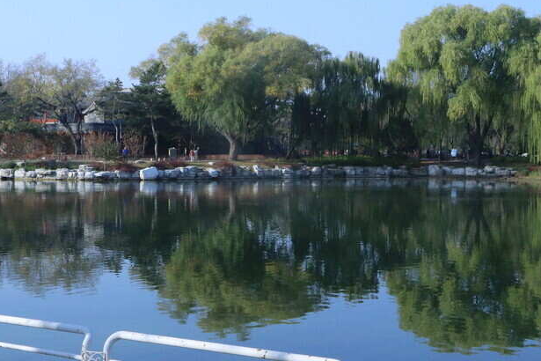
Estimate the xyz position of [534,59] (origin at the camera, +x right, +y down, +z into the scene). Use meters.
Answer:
(13.73, -6.33, 42.63)

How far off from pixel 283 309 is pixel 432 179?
3621cm

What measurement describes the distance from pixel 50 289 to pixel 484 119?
38078 millimetres

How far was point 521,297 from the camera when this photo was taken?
1243 cm

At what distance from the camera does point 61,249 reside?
16.8 meters

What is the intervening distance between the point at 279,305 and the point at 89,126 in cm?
4800

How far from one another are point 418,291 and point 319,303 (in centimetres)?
192

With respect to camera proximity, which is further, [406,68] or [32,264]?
[406,68]

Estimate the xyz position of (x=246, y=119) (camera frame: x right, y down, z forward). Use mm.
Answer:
(-1365, -3504, 45676)

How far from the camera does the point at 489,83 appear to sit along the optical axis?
143ft

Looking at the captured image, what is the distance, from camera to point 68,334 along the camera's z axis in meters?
9.87

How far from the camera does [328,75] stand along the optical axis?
47.1 m

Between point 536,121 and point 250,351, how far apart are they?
37.8 metres

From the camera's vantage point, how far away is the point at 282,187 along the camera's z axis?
1517 inches

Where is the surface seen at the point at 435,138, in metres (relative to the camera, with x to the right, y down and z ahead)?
(10.15, -2.59, 50.06)

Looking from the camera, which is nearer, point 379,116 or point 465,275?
point 465,275

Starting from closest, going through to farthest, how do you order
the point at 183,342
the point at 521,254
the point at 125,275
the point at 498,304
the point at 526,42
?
the point at 183,342 < the point at 498,304 < the point at 125,275 < the point at 521,254 < the point at 526,42

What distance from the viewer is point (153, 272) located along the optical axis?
1436 cm

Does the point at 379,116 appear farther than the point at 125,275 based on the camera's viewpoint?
Yes

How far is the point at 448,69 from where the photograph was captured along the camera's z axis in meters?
43.4

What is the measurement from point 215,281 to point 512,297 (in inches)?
184

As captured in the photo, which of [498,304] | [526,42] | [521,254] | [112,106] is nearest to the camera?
[498,304]

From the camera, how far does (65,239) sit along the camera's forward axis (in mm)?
18182
